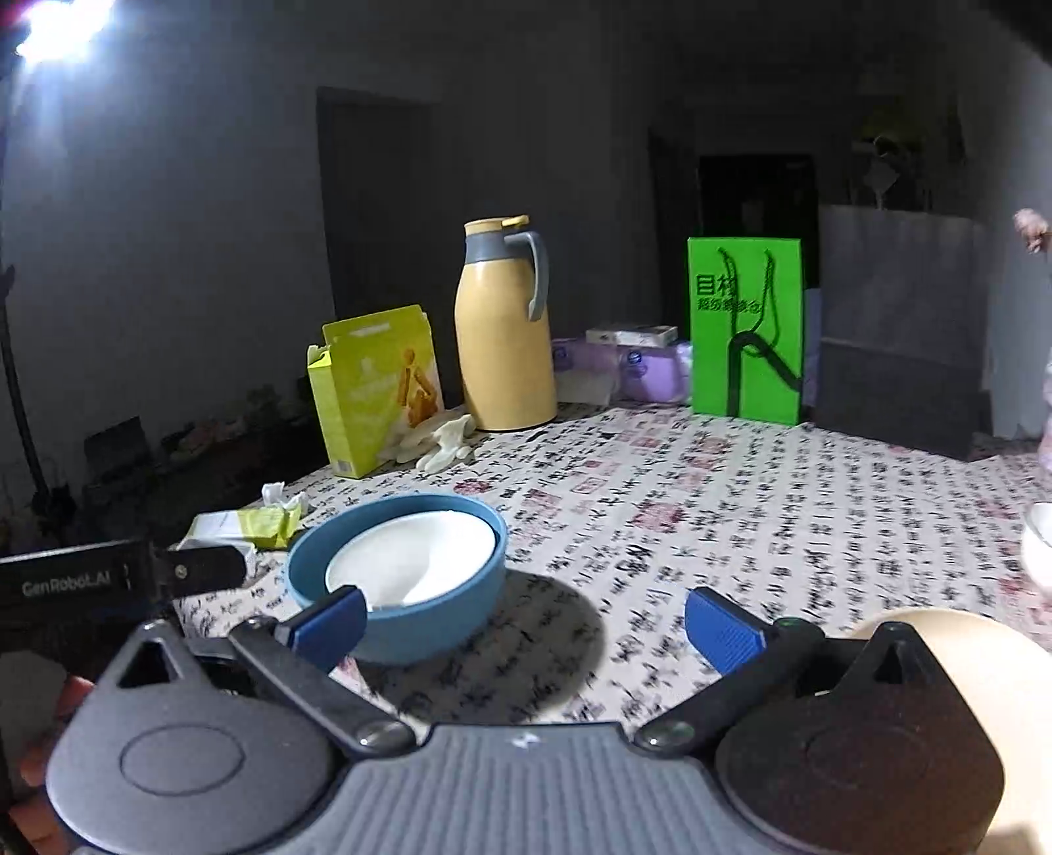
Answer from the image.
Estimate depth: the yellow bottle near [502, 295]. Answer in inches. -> Approximately 25.9 inches.
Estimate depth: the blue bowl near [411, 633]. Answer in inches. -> Approximately 10.1 inches.
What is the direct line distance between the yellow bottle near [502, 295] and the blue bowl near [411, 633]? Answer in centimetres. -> They're about 52.6 centimetres apart.
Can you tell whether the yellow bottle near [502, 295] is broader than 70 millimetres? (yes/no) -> Yes.
